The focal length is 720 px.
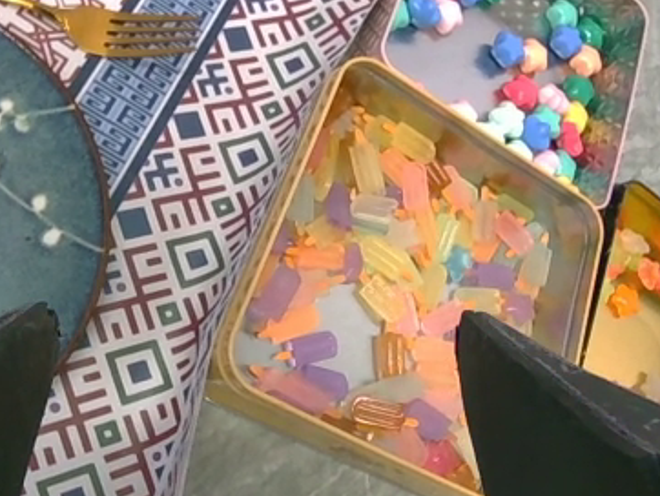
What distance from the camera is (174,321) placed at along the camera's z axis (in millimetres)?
341

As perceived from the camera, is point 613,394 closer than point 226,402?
Yes

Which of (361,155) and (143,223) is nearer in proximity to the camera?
(143,223)

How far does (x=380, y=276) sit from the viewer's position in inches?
15.42

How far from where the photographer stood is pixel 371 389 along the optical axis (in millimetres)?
375

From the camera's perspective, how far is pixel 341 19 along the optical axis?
0.40m

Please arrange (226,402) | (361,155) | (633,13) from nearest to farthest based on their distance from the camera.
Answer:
(226,402) → (361,155) → (633,13)

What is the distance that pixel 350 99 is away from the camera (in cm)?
39.4

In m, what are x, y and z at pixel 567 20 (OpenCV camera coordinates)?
(0.166, -0.159, 0.506)

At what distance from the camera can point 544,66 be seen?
0.48 metres

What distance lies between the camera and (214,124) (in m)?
0.38

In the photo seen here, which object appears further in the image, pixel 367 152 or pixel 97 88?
pixel 367 152

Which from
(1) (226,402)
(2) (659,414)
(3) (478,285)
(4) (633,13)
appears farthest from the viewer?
(4) (633,13)

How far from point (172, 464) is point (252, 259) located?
0.10 m

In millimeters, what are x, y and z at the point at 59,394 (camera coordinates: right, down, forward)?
(-120, 65, 309)

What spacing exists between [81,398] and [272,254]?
0.11 m

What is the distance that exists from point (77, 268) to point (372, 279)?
15.8 centimetres

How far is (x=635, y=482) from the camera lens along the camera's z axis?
0.08 metres

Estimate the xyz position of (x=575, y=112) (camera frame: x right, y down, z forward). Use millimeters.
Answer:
(163, -91, 486)

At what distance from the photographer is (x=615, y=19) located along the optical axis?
510 millimetres

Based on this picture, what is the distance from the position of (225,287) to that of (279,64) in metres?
0.14

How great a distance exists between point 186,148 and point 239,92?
47 millimetres

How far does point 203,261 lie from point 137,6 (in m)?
0.14
